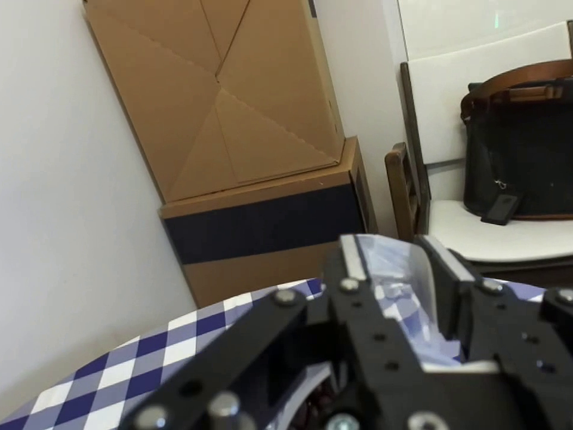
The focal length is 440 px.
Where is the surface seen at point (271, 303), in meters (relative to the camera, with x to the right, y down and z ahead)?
(-0.004, 0.024, 0.117)

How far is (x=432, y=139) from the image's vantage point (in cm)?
134.9

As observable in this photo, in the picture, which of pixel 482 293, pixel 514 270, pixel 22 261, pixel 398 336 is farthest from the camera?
pixel 514 270

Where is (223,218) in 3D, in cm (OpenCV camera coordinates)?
(-17.7, 1.1, 124.9)

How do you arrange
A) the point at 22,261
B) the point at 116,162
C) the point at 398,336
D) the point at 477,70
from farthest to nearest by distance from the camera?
the point at 477,70 → the point at 116,162 → the point at 22,261 → the point at 398,336

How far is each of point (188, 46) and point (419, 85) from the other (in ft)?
2.255

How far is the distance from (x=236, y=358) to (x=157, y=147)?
118.8cm

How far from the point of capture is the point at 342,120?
1302 millimetres

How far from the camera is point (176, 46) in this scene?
108.4cm

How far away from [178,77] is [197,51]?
8.5 centimetres

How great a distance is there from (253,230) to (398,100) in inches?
22.03

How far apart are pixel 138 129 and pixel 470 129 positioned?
92.7 cm

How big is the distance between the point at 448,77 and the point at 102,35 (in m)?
0.968

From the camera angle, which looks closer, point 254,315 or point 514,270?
point 254,315

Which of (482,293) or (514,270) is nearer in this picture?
(482,293)

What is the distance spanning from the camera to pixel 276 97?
3.595 feet

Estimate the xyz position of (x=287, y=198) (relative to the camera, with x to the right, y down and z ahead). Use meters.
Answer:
(0.005, -0.044, 1.177)

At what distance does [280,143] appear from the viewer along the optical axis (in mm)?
1146

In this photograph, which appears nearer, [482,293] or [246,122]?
[482,293]

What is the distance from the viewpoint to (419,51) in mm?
1411

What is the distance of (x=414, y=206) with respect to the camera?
1180mm

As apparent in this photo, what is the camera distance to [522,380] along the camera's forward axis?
83mm

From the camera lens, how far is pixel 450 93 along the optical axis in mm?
1320
